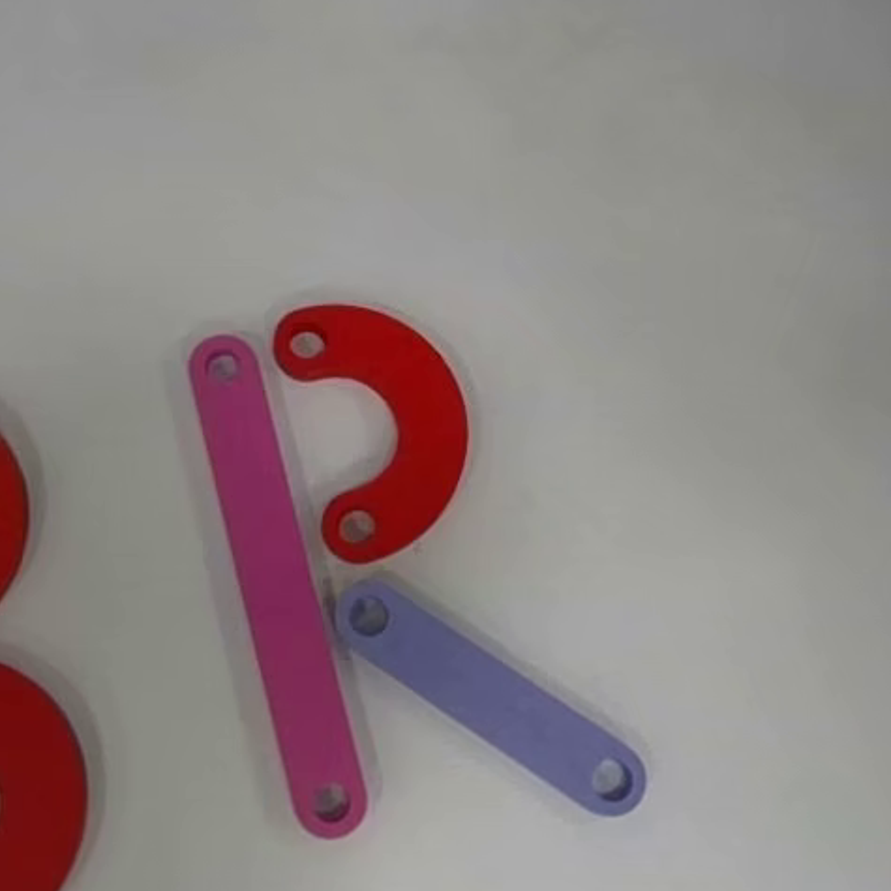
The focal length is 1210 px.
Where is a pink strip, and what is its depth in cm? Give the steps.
Position in the image: (227, 385)
Opposite edges: (219, 336), (338, 835)
Size in pixels = sqrt((338 - 219)^2 + (835 - 336)^2) = 513 px
Real size: about 13.0 cm
Distance from the camera = focal length * real size / size in pixels = 1210 * 13.0 / 513 = 30.7 cm
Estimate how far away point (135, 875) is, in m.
0.290
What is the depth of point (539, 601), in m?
0.311
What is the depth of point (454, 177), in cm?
34.2
